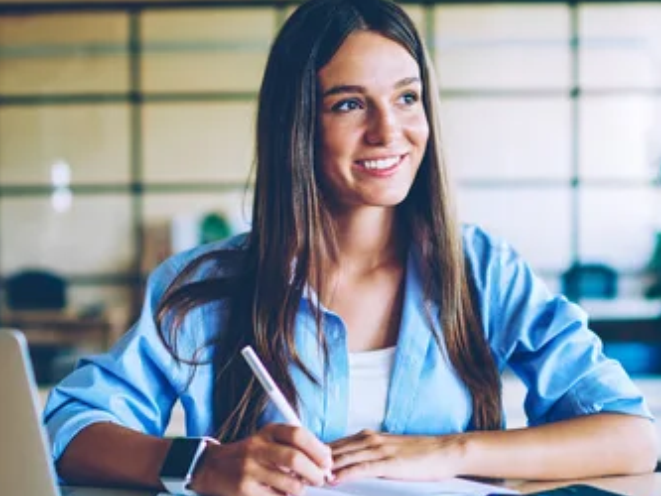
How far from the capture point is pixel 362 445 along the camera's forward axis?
116 cm

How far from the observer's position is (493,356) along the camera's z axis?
1.55 meters

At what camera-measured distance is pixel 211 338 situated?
4.91 ft

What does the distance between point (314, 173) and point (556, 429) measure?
22.9 inches

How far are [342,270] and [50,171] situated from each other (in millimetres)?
6694

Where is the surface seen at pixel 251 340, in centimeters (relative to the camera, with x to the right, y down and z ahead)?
(-13, 15, 147)

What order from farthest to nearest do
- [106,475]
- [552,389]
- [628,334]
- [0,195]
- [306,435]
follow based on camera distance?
[0,195] → [628,334] → [552,389] → [106,475] → [306,435]

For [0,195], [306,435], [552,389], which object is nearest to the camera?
[306,435]

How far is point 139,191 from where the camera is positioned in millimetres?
7420

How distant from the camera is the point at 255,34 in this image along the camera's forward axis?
783 cm

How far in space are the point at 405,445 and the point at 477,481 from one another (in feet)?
0.43

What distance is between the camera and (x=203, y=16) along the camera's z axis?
25.8 feet

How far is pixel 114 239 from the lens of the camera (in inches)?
306

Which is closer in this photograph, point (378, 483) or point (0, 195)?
point (378, 483)

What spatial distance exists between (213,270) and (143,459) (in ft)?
1.52

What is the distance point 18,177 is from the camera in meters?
7.66

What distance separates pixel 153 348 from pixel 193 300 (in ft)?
0.33

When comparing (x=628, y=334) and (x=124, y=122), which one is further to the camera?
(x=124, y=122)

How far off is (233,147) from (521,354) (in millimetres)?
6445

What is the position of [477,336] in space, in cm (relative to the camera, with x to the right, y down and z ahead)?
(24, 15, 154)

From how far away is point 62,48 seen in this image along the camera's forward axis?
321 inches

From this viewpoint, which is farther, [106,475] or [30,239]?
[30,239]

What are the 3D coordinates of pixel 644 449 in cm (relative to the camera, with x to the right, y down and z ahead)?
(44, 28, 129)
